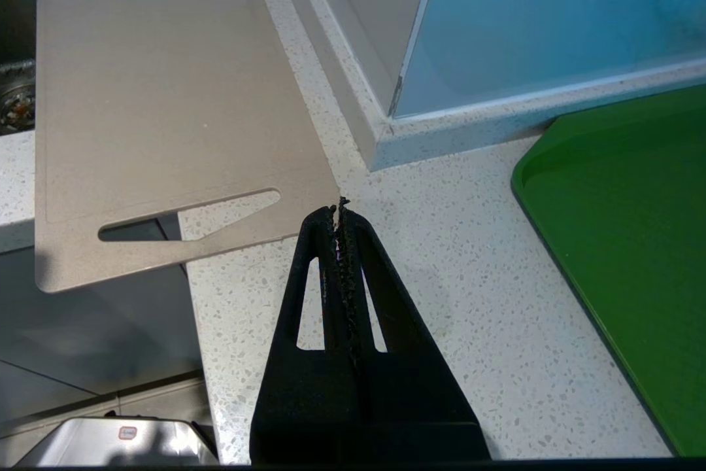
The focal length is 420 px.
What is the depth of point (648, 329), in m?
0.310
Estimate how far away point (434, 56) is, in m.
0.295
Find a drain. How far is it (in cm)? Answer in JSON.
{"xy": [13, 113], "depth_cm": 71.8}
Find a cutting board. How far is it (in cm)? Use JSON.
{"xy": [176, 131], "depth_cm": 39.2}
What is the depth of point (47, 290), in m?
0.321
